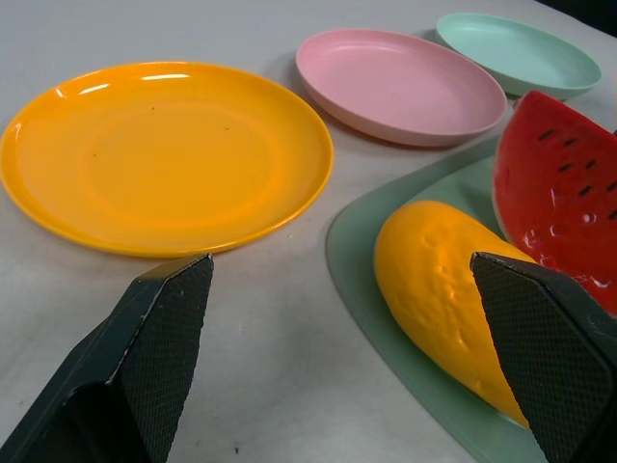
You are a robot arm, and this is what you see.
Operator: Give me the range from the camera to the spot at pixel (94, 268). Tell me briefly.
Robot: Looks like 18.8 cm.
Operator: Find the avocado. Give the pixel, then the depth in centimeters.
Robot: There isn't an avocado in this view.
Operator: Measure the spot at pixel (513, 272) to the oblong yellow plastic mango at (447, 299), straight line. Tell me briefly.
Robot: About 6.8 cm apart.
